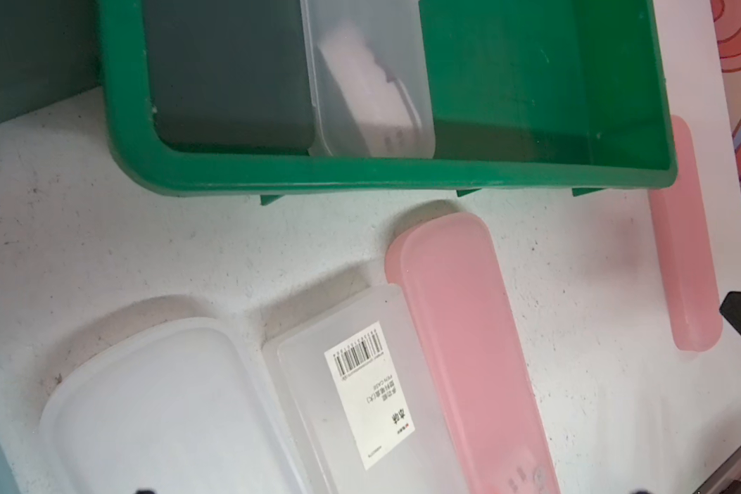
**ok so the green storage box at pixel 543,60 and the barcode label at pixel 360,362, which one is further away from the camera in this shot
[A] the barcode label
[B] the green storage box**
B

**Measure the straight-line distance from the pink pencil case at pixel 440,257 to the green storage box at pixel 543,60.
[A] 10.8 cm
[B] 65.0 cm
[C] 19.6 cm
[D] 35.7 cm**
C

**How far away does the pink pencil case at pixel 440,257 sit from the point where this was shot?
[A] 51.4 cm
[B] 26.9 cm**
B

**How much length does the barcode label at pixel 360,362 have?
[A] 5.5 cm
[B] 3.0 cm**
A

